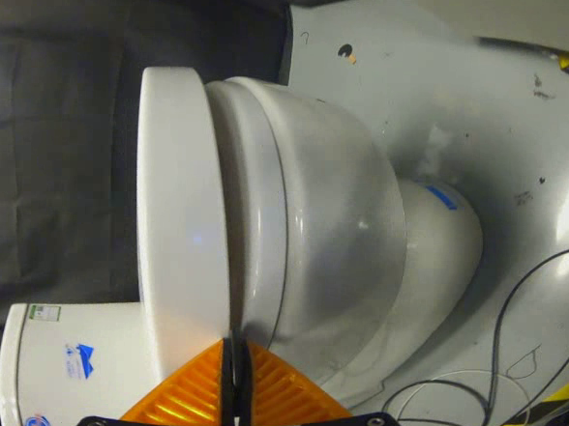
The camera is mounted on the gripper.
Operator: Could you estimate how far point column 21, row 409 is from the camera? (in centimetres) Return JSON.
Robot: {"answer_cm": 23.4}
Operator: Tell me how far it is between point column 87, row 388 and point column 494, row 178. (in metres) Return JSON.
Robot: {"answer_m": 0.672}
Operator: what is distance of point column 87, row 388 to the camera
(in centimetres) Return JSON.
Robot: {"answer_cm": 31.1}
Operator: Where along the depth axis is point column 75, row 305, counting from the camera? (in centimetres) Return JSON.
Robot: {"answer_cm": 43.8}
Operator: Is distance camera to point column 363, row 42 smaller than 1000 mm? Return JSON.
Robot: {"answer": true}
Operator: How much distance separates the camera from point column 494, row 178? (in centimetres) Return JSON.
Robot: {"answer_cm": 39.1}
